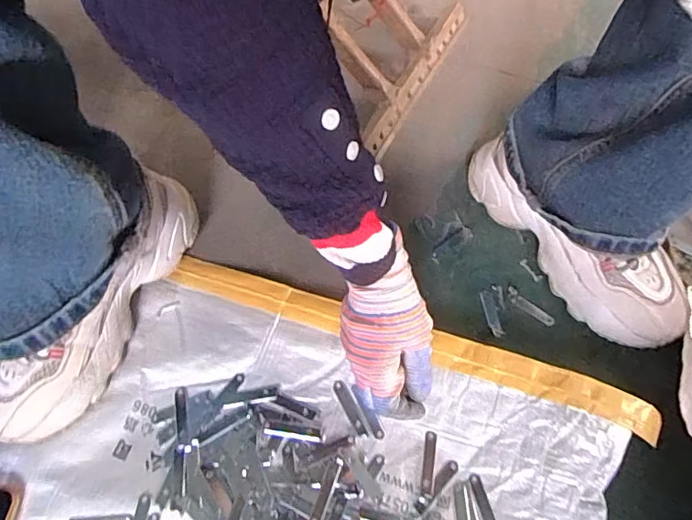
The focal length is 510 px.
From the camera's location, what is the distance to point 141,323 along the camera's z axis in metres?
0.477

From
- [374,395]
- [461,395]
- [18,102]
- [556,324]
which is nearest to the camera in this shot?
[18,102]

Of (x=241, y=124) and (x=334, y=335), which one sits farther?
(x=334, y=335)

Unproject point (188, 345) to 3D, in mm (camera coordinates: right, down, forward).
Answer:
(-145, 79, 469)

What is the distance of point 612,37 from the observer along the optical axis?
14.93 inches

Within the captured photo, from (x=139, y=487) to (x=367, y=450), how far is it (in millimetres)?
188

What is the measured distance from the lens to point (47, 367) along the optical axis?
1.301 feet

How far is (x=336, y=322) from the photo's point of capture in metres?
0.479

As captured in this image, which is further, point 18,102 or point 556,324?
point 556,324

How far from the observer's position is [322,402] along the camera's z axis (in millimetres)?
451

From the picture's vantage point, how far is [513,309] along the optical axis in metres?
0.500

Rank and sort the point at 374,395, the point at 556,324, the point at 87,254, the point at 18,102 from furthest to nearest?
the point at 556,324 > the point at 374,395 > the point at 87,254 > the point at 18,102

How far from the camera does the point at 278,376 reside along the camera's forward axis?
459mm

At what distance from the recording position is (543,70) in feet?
2.222

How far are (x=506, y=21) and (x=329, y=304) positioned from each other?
50.4 centimetres

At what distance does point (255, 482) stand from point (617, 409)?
0.302 metres

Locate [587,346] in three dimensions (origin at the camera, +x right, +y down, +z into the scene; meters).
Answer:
(0.228, 0.082, 0.481)

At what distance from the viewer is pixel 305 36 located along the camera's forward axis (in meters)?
0.258

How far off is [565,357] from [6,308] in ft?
1.475

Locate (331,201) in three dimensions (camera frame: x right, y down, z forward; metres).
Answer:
(-0.009, -0.036, 0.318)

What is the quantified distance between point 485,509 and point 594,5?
2.395 feet

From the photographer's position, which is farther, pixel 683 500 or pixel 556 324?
pixel 556 324

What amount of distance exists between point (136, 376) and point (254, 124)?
0.289 meters
